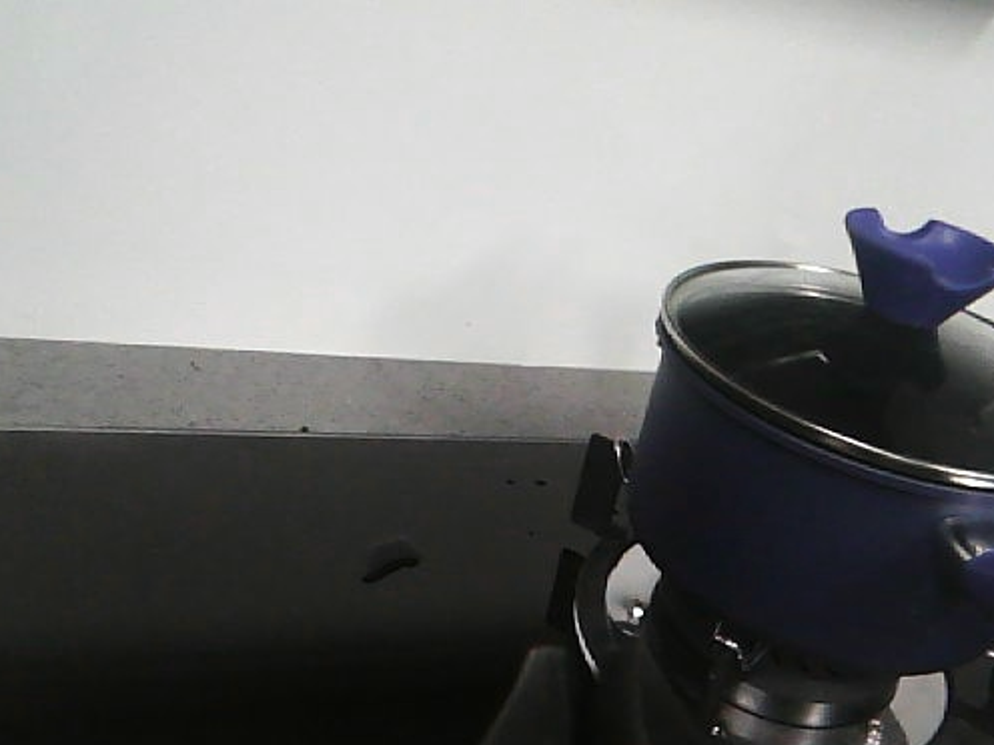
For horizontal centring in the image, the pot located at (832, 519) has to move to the left.
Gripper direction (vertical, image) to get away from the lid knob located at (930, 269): down.
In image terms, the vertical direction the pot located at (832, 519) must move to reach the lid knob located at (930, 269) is up.
